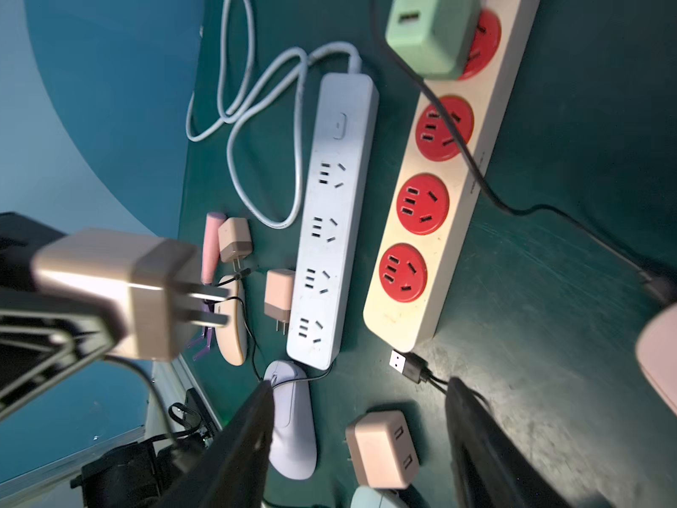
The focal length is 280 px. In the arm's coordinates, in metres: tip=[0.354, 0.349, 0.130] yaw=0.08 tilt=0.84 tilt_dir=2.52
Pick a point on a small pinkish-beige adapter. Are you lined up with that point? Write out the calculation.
Small pinkish-beige adapter: pixel (122, 290)
Where the gripper would land, going straight down: (480, 331)
Gap right in the image ~ -0.051 m
Gap up in the image ~ 0.035 m
Image right, in the arm's axes = (cos(yaw), sin(yaw)) = (cos(0.08), sin(0.08)) = (0.997, 0.080)
Image up, in the arm's axes = (-sin(yaw), cos(yaw)) = (-0.080, 0.997)
Move = gap right * image right + gap up * image up = -0.051 * (0.997, 0.080) + 0.035 * (-0.080, 0.997) = (-0.054, 0.031) m
Target = tip + move = (0.354, 0.349) + (-0.054, 0.031) = (0.300, 0.380) m
Distance to move = sqrt((-0.054)**2 + 0.031**2) = 0.062 m
Lined up (within 0.02 m)? 0.062 >= 0.02, so no
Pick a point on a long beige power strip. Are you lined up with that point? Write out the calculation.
Long beige power strip: pixel (488, 132)
Where the gripper would land, going straight down: (480, 331)
Gap right in the image ~ 0.013 m
Gap up in the image ~ 0.110 m
Image right, in the arm's axes = (cos(yaw), sin(yaw)) = (cos(0.08), sin(0.08)) = (0.997, 0.080)
Image up, in the arm's axes = (-sin(yaw), cos(yaw)) = (-0.080, 0.997)
Move = gap right * image right + gap up * image up = 0.013 * (0.997, 0.080) + 0.110 * (-0.080, 0.997) = (0.004, 0.111) m
Target = tip + move = (0.354, 0.349) + (0.004, 0.111) = (0.358, 0.460) m
Distance to move = sqrt(0.004**2 + 0.111**2) = 0.111 m
Lined up (within 0.02 m)? 0.111 >= 0.02, so no
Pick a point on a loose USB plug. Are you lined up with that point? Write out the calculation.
Loose USB plug: pixel (401, 363)
Where the gripper would land, going straight down: (480, 331)
Gap right in the image ~ -0.056 m
Gap up in the image ~ -0.033 m
Image right, in the arm's axes = (cos(yaw), sin(yaw)) = (cos(0.08), sin(0.08)) = (0.997, 0.080)
Image up, in the arm's axes = (-sin(yaw), cos(yaw)) = (-0.080, 0.997)
Move = gap right * image right + gap up * image up = -0.056 * (0.997, 0.080) + (-0.033) * (-0.080, 0.997) = (-0.053, -0.037) m
Target = tip + move = (0.354, 0.349) + (-0.053, -0.037) = (0.301, 0.312) m
Distance to move = sqrt((-0.053)**2 + (-0.037)**2) = 0.065 m
Lined up (within 0.02 m)? 0.065 >= 0.02, so no
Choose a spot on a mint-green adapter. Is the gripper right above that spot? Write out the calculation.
Mint-green adapter: pixel (430, 40)
Where the gripper would land, going straight down: (480, 331)
Gap right in the image ~ 0.000 m
Gap up in the image ~ 0.140 m
Image right, in the arm's axes = (cos(yaw), sin(yaw)) = (cos(0.08), sin(0.08)) = (0.997, 0.080)
Image up, in the arm's axes = (-sin(yaw), cos(yaw)) = (-0.080, 0.997)
Move = gap right * image right + gap up * image up = 0.000 * (0.997, 0.080) + 0.140 * (-0.080, 0.997) = (-0.011, 0.140) m
Target = tip + move = (0.354, 0.349) + (-0.011, 0.140) = (0.343, 0.489) m
Distance to move = sqrt((-0.011)**2 + 0.140**2) = 0.140 m
Lined up (within 0.02 m)? 0.140 >= 0.02, so no
